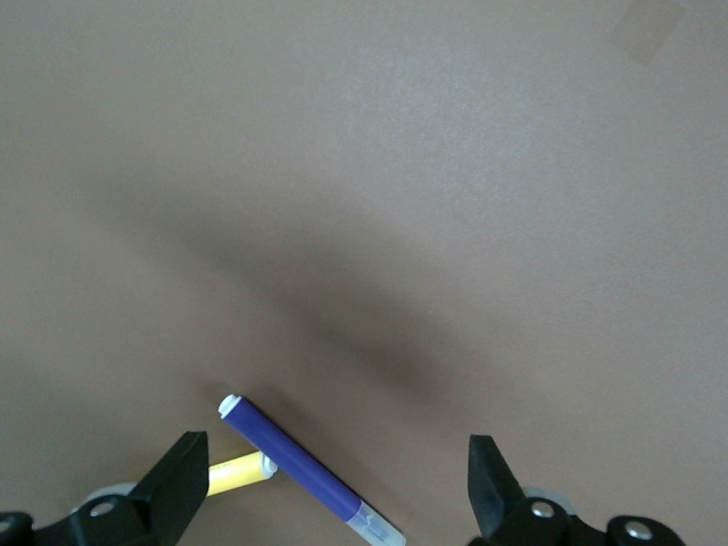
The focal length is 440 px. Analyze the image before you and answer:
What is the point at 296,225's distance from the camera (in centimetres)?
23.1

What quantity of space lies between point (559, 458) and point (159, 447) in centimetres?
23.1

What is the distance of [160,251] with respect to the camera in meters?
0.237

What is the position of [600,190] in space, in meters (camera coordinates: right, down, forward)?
(0.116, -0.044, 0.219)

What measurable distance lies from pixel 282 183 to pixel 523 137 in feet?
0.403

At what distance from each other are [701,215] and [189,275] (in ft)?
0.873

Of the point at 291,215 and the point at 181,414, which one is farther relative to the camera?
the point at 181,414

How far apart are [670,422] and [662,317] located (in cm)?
6.0

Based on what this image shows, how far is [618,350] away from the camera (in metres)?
0.233

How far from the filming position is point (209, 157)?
22.7 centimetres

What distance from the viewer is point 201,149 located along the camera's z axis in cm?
22.6

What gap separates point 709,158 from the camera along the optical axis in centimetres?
21.3

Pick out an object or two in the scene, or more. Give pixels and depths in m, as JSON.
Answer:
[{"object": "yellow pen", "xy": [239, 473], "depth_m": 0.249}, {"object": "purple pen", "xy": [302, 469], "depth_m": 0.246}]

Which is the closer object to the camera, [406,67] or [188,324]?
[406,67]

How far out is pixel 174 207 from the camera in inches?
9.15

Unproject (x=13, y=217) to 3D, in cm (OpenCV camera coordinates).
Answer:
(-19.4, -3.3, 23.9)

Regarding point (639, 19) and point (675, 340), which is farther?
point (675, 340)

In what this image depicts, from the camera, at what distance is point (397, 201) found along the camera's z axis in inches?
8.87
